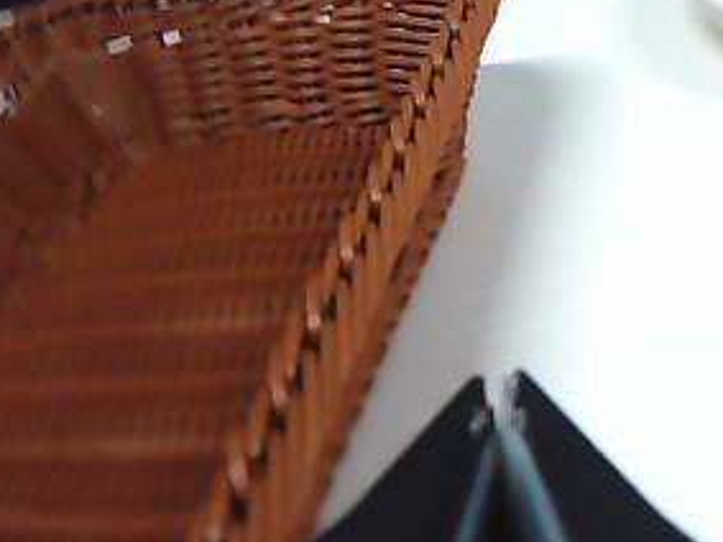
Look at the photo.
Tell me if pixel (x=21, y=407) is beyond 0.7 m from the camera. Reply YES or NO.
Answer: NO
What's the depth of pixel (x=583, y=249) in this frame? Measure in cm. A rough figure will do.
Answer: 32 cm
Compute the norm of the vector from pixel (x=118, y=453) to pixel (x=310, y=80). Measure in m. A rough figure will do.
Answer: 0.16 m
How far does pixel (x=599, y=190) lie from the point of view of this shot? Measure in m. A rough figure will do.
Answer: 0.34 m
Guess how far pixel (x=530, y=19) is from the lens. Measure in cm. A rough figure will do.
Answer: 45 cm
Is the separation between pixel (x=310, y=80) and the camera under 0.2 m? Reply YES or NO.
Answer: NO
